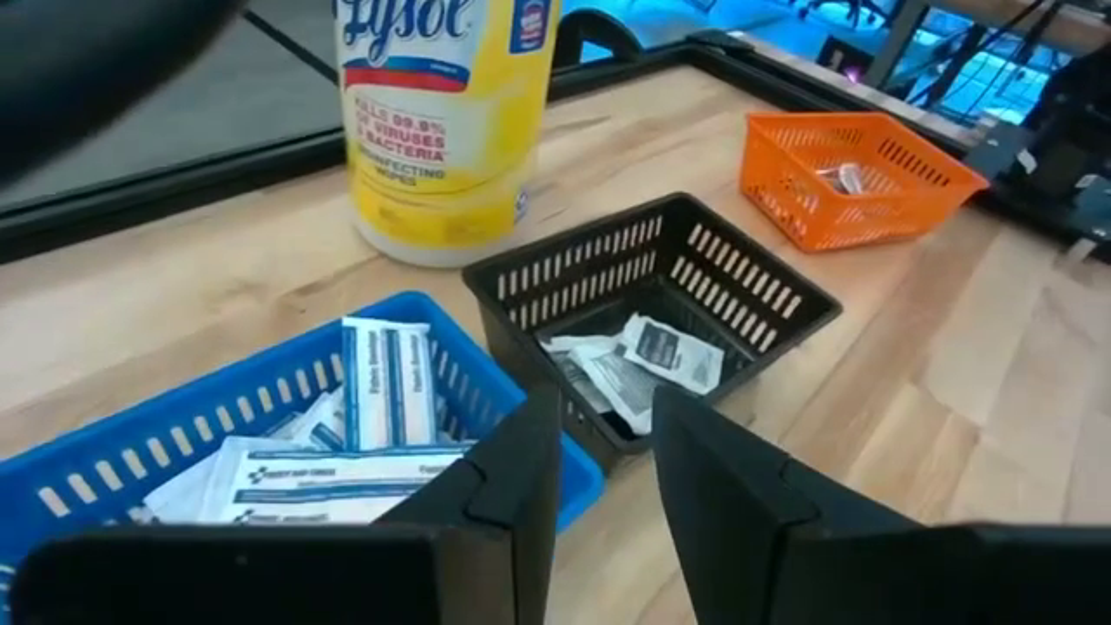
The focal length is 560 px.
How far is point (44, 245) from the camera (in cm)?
29.7
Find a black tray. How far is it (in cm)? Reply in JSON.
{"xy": [657, 261], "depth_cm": 35.1}
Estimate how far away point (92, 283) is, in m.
0.29
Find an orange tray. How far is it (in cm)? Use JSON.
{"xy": [854, 226], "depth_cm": 40.6}
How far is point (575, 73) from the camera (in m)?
0.55
